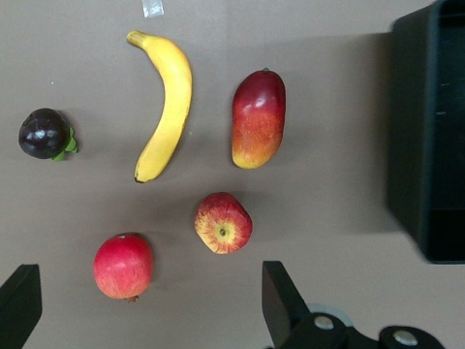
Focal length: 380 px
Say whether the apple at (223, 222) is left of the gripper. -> No.
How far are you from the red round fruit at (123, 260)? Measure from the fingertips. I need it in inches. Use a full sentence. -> Right now, the red round fruit at (123, 260) is 12.5 inches from the gripper tips.
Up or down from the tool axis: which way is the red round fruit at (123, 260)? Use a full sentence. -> To aim directly at the red round fruit at (123, 260), the end effector must shift, in its own frame, down.
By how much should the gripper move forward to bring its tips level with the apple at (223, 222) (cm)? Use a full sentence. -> Counting only the direction the gripper points, the apple at (223, 222) is ahead of the jaw tips by 27.8 centimetres.
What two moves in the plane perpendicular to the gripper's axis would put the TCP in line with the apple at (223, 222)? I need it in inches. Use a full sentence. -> In gripper coordinates, pointing the fingers straight at the apple at (223, 222) calls for a shift of 2.5 inches right and 2.9 inches down.
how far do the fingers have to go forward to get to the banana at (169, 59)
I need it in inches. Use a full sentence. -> Counting only the direction the gripper points, the banana at (169, 59) is ahead of the jaw tips by 11.5 inches.
